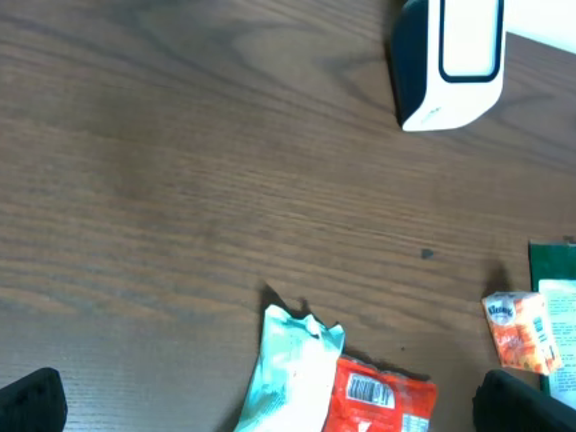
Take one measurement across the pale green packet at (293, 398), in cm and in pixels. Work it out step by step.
Actual size ≈ 6.7 cm
Edge pixels: (251, 385), (327, 409)
Size in the image = √((327 - 251)² + (409 - 385)²) = 80 px
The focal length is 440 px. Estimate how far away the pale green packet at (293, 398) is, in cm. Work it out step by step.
Distance = focal length × actual size / size in the image = 440 × 6.7 / 80 = 36.9 cm
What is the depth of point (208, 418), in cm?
34.8
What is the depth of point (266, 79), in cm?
40.2
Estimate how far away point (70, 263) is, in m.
0.331
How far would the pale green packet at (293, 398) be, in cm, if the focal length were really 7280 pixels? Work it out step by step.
Distance = focal length × actual size / size in the image = 7280 × 6.7 / 80 = 609.7 cm
